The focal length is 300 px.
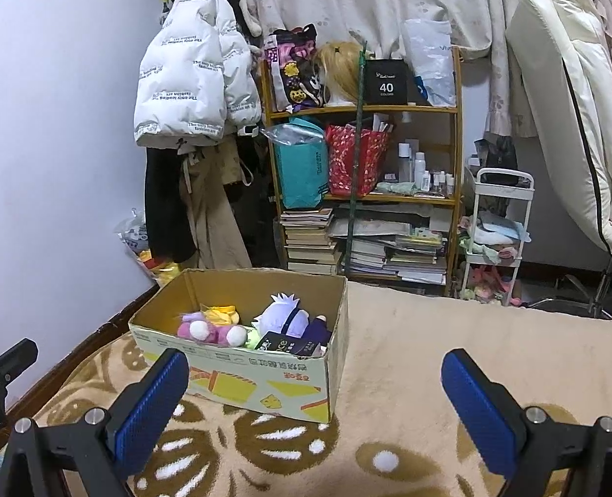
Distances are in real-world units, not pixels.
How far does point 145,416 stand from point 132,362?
44.6 centimetres

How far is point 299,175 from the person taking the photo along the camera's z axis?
1054 millimetres

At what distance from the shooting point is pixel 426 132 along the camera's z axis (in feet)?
3.660

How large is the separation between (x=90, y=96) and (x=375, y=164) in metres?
1.181

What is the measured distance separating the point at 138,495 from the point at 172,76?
0.947m

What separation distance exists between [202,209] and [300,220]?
0.391 metres

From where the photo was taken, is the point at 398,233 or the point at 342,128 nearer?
the point at 342,128

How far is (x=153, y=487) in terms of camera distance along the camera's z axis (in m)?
0.219

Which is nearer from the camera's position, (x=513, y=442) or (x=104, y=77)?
(x=513, y=442)

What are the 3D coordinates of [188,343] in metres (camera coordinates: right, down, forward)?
(-0.119, 0.094, 0.277)

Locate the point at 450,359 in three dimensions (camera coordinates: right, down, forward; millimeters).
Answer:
(52, 39, 94)

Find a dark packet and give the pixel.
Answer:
(288,344)

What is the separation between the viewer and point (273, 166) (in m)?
1.107

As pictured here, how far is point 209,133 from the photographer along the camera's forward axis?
2.716ft

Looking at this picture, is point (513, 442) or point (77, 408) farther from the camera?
point (77, 408)

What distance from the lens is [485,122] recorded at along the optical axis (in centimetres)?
99.5

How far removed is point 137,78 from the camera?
105.3cm

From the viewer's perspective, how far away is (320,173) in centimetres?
106.2
